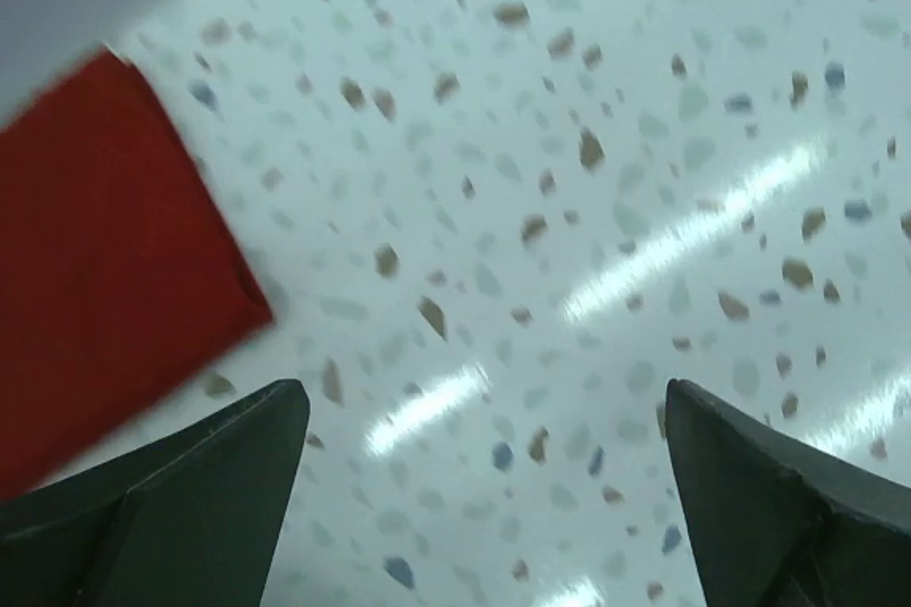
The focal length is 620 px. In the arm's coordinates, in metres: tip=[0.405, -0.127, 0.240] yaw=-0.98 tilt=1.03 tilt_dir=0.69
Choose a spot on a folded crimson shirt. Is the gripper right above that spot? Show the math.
Folded crimson shirt: pixel (111, 254)
Going straight down, the gripper lands at: (558, 398)
Gap right in the picture ≈ -0.282 m
Gap up in the picture ≈ 0.090 m
Picture right, in the arm's axes = (cos(yaw), sin(yaw)) = (cos(-0.98), sin(-0.98)) = (0.557, -0.830)
Picture up, in the arm's axes = (-sin(yaw), cos(yaw)) = (0.830, 0.557)
Move = gap right * picture right + gap up * picture up = -0.282 * (0.557, -0.830) + 0.090 * (0.830, 0.557) = (-0.082, 0.284) m
Target = tip + move = (0.405, -0.127) + (-0.082, 0.284) = (0.323, 0.157) m
Length of the move = sqrt((-0.082)^2 + 0.284^2) = 0.296 m
Lined up (within 0.02 m)? 0.296 >= 0.02, so no
